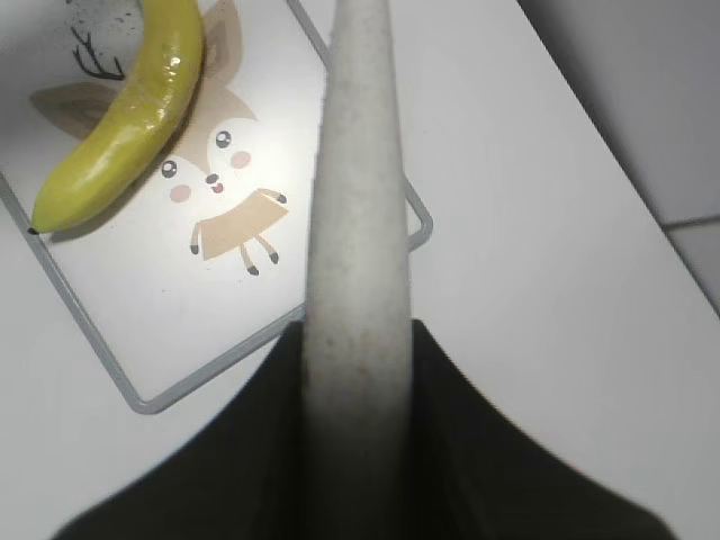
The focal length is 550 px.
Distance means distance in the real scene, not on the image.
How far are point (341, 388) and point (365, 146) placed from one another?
4.1cm

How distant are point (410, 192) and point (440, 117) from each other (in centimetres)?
5.5

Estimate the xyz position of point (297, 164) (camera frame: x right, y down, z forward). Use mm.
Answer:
(-41, -54, 353)

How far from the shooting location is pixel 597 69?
0.364m

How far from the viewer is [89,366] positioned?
34.0cm

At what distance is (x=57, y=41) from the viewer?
0.347 m

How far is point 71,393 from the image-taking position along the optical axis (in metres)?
0.338

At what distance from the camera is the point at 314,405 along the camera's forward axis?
0.090m

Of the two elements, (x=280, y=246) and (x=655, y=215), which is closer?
(x=280, y=246)

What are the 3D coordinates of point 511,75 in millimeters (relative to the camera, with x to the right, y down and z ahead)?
(100, -116, 372)

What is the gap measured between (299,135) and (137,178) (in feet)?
0.341

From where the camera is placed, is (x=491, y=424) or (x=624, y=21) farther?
(x=624, y=21)

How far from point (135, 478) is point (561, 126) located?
13.90 inches

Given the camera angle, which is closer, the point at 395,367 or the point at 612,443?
the point at 395,367

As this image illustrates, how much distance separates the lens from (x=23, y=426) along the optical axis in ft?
1.098

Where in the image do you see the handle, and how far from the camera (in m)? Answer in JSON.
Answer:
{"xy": [354, 225], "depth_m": 0.091}

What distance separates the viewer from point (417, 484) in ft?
0.292

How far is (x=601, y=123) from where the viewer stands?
0.385 meters
